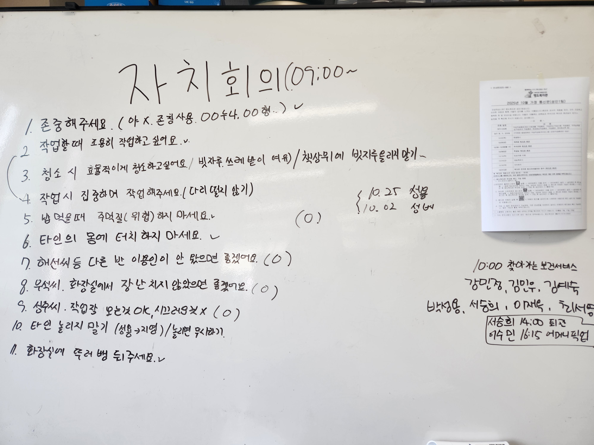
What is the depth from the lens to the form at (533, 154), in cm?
77.1
